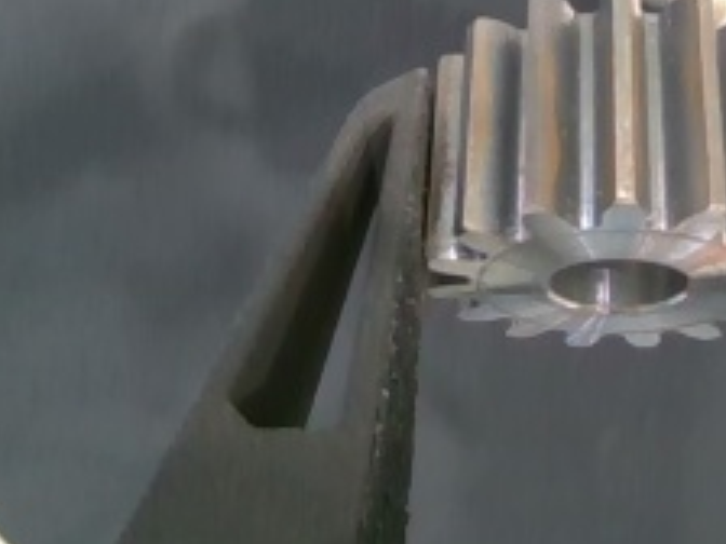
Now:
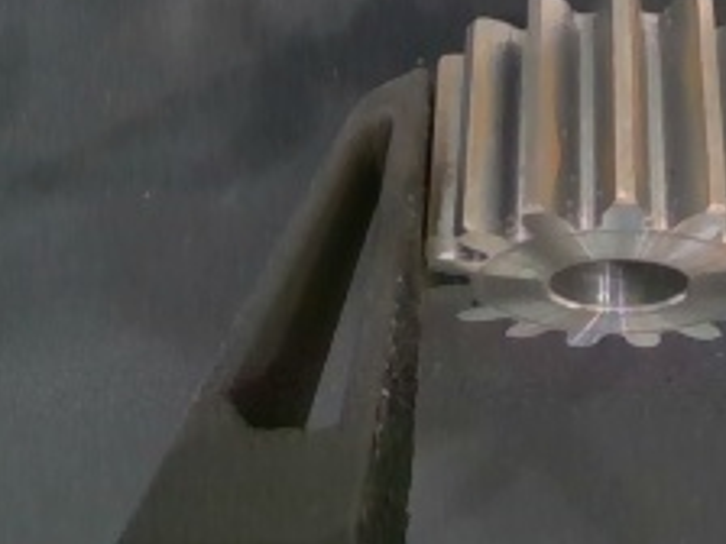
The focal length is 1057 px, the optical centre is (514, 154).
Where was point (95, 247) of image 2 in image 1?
[86, 228]
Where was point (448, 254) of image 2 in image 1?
on the gripper
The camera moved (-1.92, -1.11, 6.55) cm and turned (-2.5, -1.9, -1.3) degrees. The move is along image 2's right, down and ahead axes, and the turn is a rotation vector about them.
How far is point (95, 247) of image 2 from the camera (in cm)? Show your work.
Match in image 1: (86, 228)
Lens distortion: small
Corrected for the turn = (86, 228) rotated by (2.5, 1.9, 1.3) degrees = (126, 172)
Parallax in y = 172 - 247 = -75 px
Pixels from centre = 172 - 154 = 18 px
Depth = (focal length * move down - pixels from centre * move ahead) / parallax = (1057 * (-1.11) - 18 * 6.55) / (-75) = (-1173.27 - 117.9) / (-75) = -1291.17 / (-75) = 17.2 cm
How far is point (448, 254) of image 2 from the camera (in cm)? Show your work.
Match in image 1: it moves with the camera, so can't triangulate
Depth ≈ 10.7 cm
